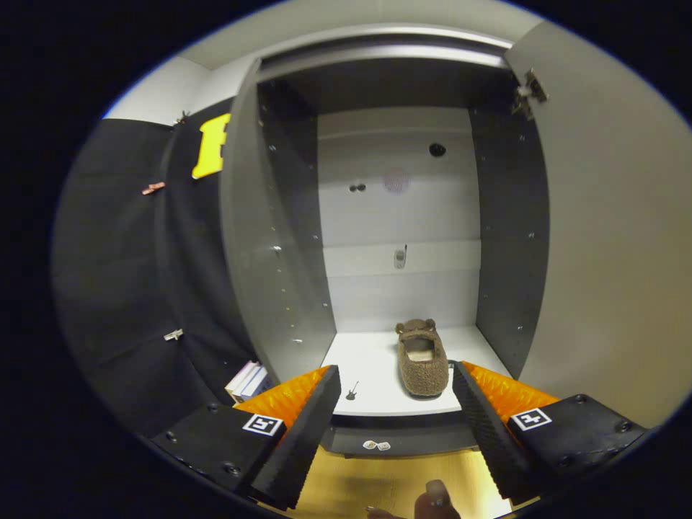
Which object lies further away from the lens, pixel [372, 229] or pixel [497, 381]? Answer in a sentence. From the camera's viewpoint, the farther of pixel [372, 229] and pixel [497, 381] is pixel [372, 229].
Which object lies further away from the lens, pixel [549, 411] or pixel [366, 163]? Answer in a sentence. From the camera's viewpoint, the farther of pixel [549, 411] and pixel [366, 163] is pixel [366, 163].
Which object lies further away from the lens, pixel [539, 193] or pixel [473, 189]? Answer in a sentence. From the camera's viewpoint, the farther of pixel [539, 193] and pixel [473, 189] is pixel [473, 189].
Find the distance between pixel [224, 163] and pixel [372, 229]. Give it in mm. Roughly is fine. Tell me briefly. Going straight from pixel [224, 163] to pixel [372, 229] covers 345 mm.
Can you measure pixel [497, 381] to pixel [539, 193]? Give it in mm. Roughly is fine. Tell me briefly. Between pixel [497, 381] and pixel [539, 193], the distance is 243 mm.
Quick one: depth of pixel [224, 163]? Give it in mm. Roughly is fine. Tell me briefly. Pixel [224, 163] is at a depth of 199 mm.
